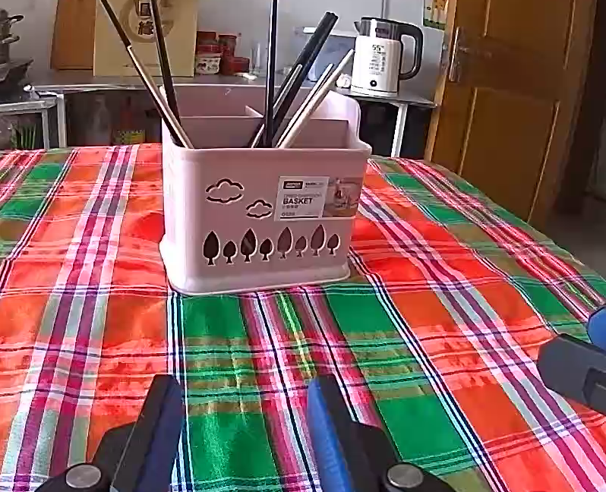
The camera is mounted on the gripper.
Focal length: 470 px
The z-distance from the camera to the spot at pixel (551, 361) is 13cm.
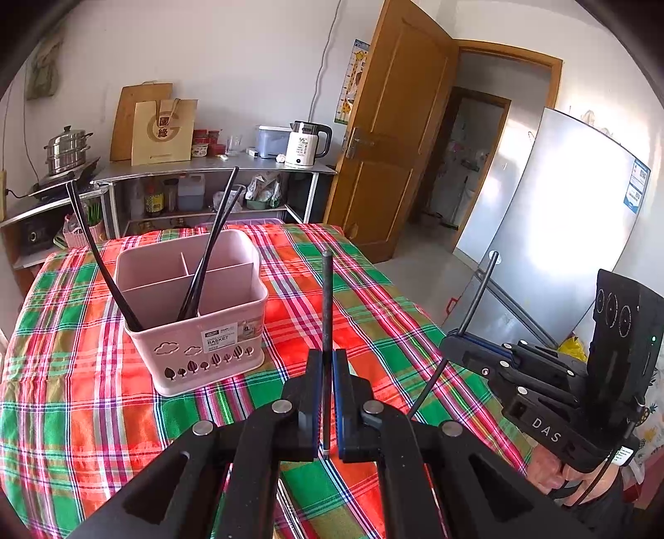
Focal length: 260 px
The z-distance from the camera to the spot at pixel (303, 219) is 138cm.
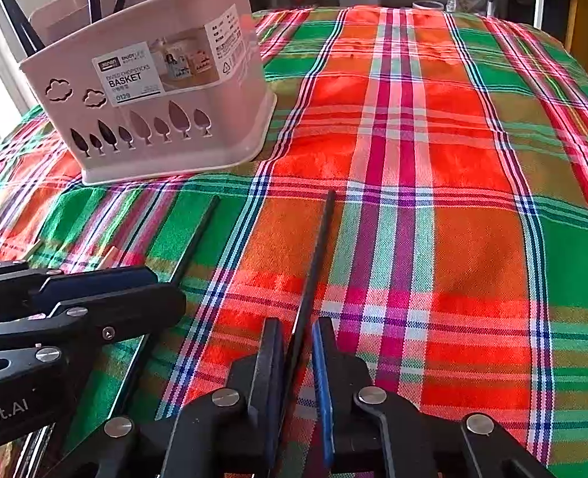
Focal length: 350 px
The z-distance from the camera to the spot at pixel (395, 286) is 13cm.
